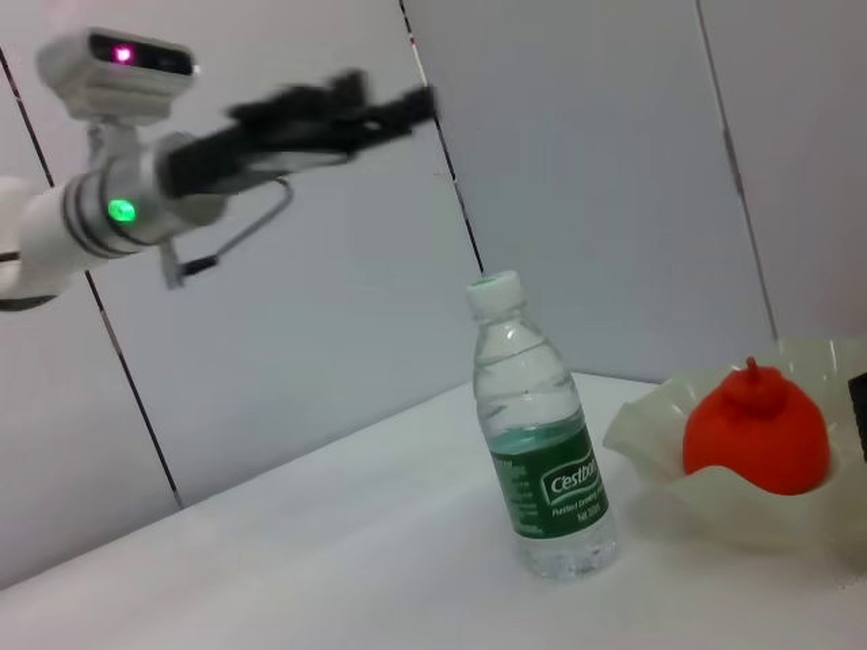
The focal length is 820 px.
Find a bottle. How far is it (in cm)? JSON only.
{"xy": [529, 402], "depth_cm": 44.9}
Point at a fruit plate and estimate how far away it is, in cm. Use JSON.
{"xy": [738, 513], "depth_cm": 43.7}
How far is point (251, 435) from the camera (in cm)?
84.2
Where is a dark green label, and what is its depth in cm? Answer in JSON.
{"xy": [552, 481], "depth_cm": 45.5}
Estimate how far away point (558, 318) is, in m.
0.86
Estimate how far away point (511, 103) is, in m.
0.79
